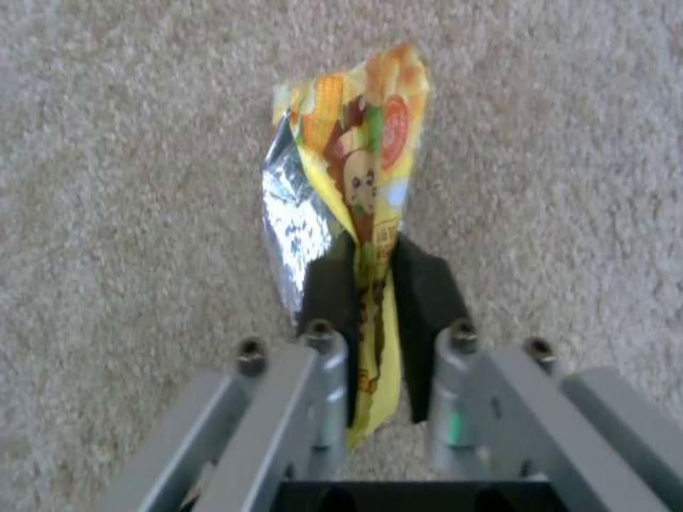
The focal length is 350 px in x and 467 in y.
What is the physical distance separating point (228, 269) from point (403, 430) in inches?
3.60

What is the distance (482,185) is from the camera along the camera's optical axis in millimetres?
153

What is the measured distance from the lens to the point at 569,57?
0.516 feet

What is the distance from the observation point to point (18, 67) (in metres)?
0.163

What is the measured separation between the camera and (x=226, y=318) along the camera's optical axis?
150mm

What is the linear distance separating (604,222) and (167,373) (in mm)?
196

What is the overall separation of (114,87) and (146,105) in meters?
0.017

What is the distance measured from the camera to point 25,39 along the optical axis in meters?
0.164

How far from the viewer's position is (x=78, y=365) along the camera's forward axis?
14.8cm

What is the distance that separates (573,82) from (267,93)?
140mm

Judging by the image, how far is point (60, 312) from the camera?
15.1cm

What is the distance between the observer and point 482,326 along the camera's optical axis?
147 millimetres

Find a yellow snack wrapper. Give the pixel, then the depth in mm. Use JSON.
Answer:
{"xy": [360, 178], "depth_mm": 118}

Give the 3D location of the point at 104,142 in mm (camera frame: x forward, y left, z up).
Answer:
(158, 111, 40)

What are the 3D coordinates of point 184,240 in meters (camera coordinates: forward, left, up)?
(0.153, 0.071, 0.005)
